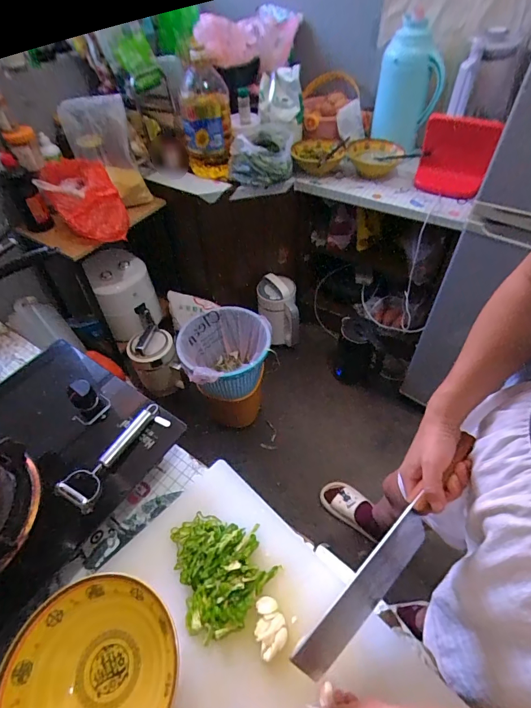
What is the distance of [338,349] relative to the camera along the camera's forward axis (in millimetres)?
1567

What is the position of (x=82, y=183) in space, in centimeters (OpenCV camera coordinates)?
(-57.1, -53.2, 115.7)

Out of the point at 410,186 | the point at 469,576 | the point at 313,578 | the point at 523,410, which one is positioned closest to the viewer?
the point at 523,410

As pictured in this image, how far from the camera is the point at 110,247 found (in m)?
1.394

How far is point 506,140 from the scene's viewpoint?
2.548 feet

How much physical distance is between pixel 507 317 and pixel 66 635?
0.625 meters

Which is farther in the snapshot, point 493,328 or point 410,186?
point 410,186

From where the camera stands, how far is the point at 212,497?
58.3 cm

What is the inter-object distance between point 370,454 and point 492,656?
3.228 ft

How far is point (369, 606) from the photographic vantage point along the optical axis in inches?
17.89

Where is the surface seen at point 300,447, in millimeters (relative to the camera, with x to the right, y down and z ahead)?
(135, 358, 1418)

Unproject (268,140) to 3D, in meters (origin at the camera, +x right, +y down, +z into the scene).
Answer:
(0.012, -0.793, 1.377)

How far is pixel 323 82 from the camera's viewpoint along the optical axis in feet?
5.364

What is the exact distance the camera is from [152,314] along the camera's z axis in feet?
5.390

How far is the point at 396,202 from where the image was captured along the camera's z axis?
121.1 cm

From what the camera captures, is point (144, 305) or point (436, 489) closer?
point (436, 489)

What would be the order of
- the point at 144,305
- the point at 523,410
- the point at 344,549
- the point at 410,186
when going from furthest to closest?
the point at 144,305 → the point at 410,186 → the point at 344,549 → the point at 523,410

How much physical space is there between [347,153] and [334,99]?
0.389 m

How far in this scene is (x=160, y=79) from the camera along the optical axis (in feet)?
4.082

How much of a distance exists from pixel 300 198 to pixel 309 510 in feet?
3.584

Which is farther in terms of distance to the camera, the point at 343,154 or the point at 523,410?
the point at 343,154

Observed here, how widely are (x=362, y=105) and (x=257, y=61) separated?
1.738ft

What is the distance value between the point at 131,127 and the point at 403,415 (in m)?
1.473
